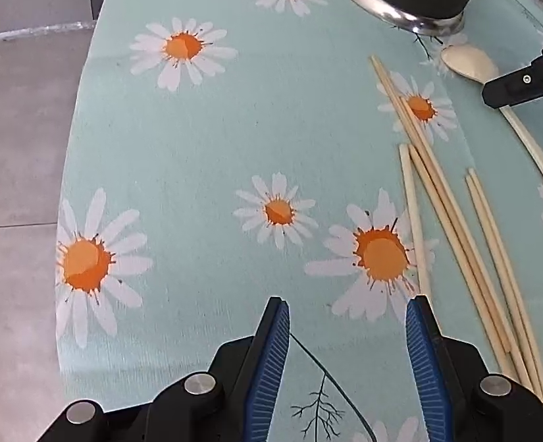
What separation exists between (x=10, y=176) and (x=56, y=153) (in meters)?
0.177

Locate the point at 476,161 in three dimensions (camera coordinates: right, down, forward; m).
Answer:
(0.124, -0.036, 0.222)

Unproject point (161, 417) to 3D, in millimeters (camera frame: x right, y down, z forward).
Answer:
(-23, 38, 72)

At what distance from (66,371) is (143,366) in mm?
34

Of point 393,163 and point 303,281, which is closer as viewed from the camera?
point 303,281

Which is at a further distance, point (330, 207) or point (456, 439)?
point (330, 207)

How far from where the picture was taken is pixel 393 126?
22.1 cm

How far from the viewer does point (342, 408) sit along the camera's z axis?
0.155m

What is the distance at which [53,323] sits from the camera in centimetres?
96.4

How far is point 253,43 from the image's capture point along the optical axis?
0.752 feet

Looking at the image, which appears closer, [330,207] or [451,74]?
[330,207]

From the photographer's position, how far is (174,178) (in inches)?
7.32

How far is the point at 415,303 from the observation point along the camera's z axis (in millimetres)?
113

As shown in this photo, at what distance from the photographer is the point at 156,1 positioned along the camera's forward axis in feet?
0.765

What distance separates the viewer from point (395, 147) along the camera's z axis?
214mm

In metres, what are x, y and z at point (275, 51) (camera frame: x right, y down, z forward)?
(0.000, -0.101, 0.229)

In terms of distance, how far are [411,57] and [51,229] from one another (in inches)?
43.59

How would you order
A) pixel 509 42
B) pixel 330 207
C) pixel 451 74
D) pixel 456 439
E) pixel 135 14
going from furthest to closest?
pixel 509 42, pixel 451 74, pixel 135 14, pixel 330 207, pixel 456 439

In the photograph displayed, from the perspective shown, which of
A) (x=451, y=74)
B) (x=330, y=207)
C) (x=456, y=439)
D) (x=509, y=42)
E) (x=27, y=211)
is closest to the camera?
(x=456, y=439)

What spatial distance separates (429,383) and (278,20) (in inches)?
9.16

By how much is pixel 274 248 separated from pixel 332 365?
0.187 ft

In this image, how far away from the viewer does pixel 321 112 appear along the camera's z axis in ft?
0.709

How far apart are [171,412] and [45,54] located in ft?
5.299
